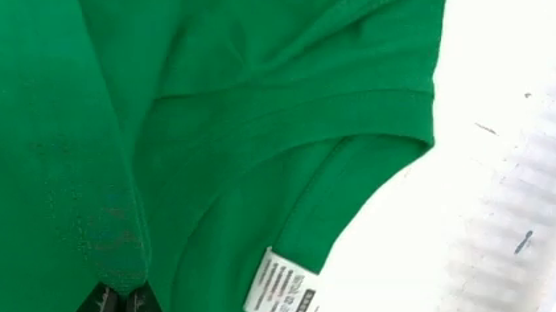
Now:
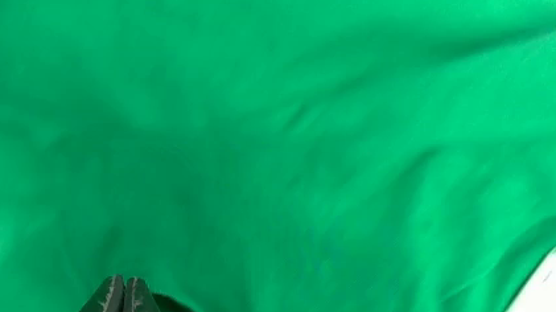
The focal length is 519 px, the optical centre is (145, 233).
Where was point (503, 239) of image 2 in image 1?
[233, 240]
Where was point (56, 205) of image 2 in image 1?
out of view
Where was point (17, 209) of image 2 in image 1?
out of view
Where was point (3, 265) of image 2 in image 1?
out of view
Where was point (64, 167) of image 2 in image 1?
out of view
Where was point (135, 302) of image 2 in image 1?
on the gripper
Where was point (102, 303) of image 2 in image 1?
on the gripper
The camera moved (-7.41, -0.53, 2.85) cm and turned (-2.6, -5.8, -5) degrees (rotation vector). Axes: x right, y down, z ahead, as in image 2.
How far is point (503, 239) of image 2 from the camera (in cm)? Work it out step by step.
Match in image 1: (233, 240)
Lens distortion: small
With the camera's turn undone = (233, 240) rotated by (2.6, 5.8, 5) degrees = (288, 226)
Parallax in x = 288 - 503 = -215 px
Pixels from centre = 288 - 145 = 143 px
Depth = (focal length * move right - pixels from centre * move ahead) / parallax = (519 * (-7.41) - 143 * 2.85) / (-215) = (-3845.79 - 407.55) / (-215) = -4253.34 / (-215) = 19.8 cm
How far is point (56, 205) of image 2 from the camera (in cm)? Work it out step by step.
Match in image 1: out of view, so can't triangulate
Estimated depth ≈ 21.2 cm
